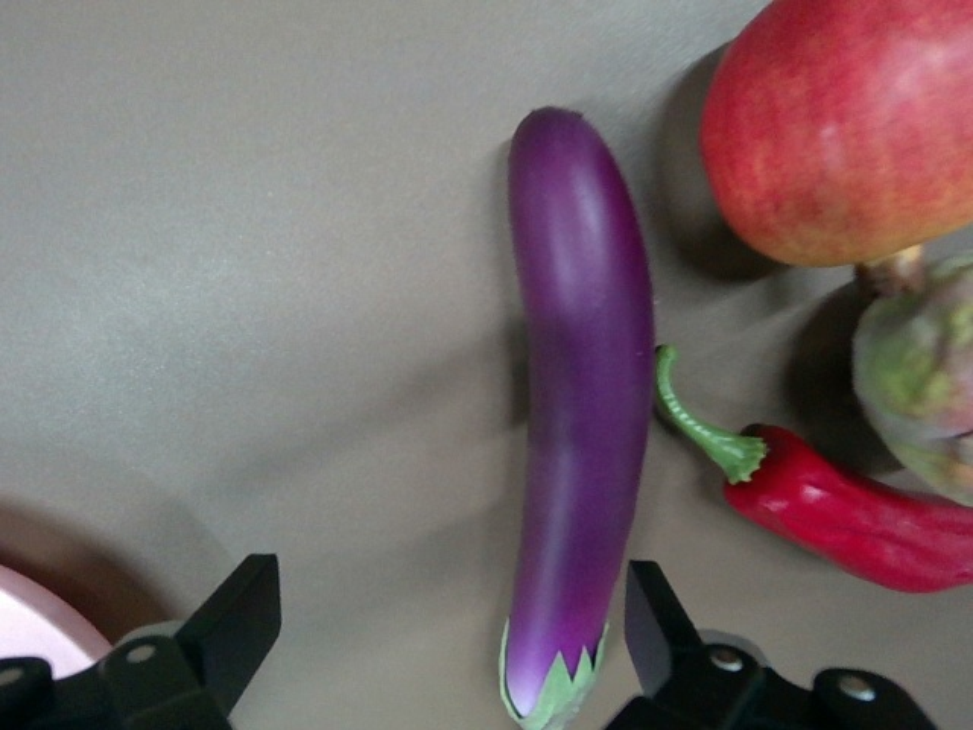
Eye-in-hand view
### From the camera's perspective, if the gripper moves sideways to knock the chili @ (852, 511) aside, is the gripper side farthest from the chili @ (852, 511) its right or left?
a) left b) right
a

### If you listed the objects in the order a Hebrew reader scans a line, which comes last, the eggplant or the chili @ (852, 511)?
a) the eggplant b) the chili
a

